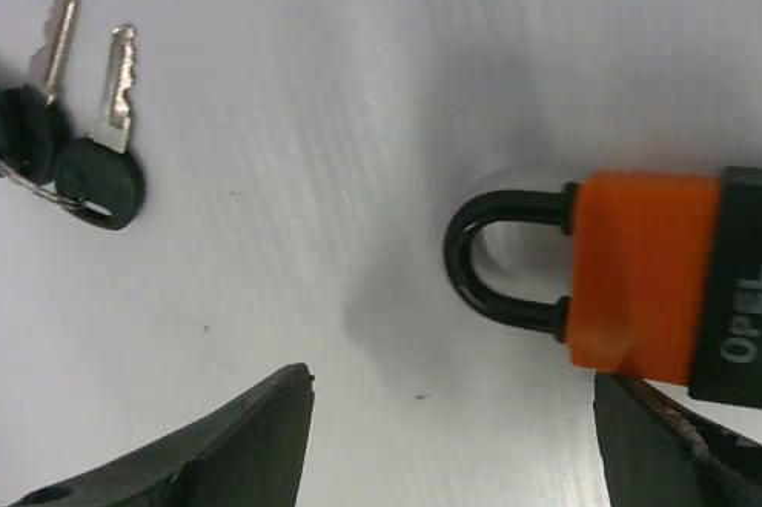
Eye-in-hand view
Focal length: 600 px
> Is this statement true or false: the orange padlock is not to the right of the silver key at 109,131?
False.
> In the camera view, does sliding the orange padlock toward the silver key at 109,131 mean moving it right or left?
Left.
